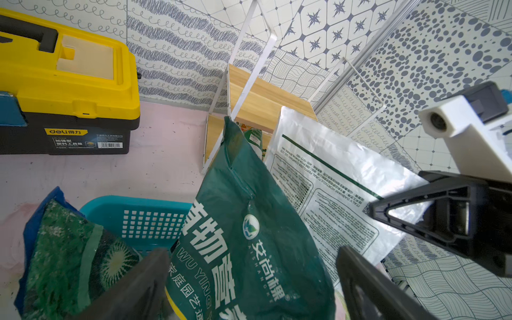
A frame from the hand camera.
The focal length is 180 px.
The alignment correction needed for the yellow-and-black plastic toolbox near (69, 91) in the end effector's frame is twenty-eight centimetres to the left and five centimetres up.
Distance from the fingertips to the basket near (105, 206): twenty-eight centimetres.
The straight-line distance between the gripper tips and the tall dark green plastic bag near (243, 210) is six centimetres.
